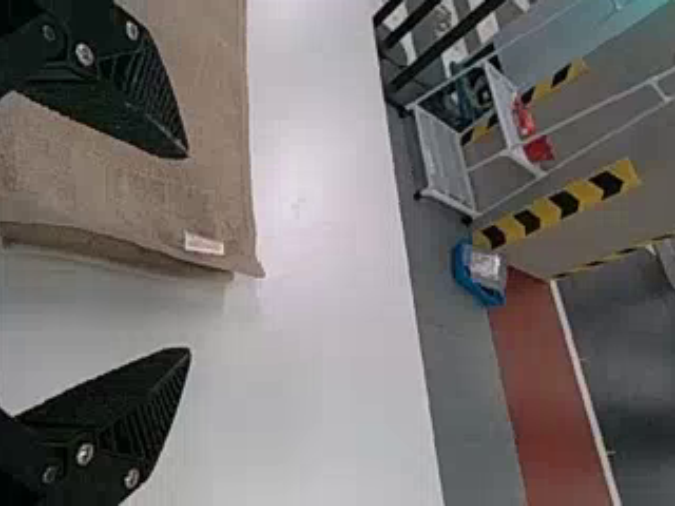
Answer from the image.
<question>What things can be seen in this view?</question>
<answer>Gripper fingers, brown cloth, white tabletop, white-framed rack, blue container, striped tape, red floor strip</answer>
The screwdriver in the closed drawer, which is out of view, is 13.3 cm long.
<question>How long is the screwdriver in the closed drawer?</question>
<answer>The screwdriver is 13.3 cm long.</answer>
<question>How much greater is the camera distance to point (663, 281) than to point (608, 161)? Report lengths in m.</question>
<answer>The gap is 3.4 metres.</answer>
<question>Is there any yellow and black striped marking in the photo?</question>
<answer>Yes, there is.</answer>
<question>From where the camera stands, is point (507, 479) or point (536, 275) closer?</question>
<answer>Should be point (507, 479).</answer>
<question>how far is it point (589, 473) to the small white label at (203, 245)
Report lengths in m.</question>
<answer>Around 2.6 metres.</answer>
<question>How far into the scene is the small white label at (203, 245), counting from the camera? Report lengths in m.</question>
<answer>0.3 metres from the camera.</answer>
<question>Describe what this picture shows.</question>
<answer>A black two-fingered gripper is over a white surface with a brown cloth item on it, with a floor, a white-framed rack and striped markings off to the right.</answer>
